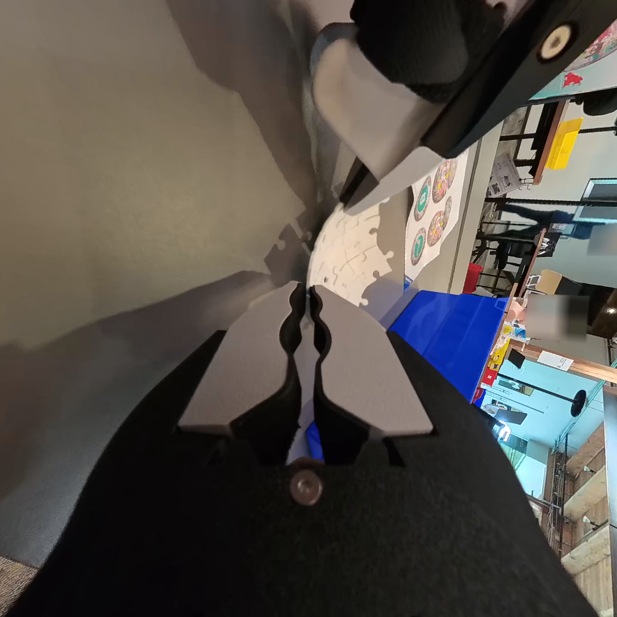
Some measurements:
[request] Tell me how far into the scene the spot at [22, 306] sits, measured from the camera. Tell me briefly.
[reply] Measured from the camera, the spot at [22, 306] is 7.3 centimeters away.
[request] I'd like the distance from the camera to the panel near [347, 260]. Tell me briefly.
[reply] The distance between the lens and the panel near [347, 260] is 17.6 centimeters.
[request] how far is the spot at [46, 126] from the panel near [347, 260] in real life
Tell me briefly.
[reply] Straight-line distance, the panel near [347, 260] to the spot at [46, 126]: 14.5 centimeters.
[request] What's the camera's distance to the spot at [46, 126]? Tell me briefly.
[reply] The distance from the camera to the spot at [46, 126] is 6.7 centimeters.
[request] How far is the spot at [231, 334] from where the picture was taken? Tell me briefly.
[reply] Seen from the camera, the spot at [231, 334] lies at a depth of 9.2 centimeters.
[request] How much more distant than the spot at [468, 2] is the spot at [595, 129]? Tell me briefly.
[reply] The range offset of the spot at [595, 129] beyond the spot at [468, 2] is 267.8 centimeters.
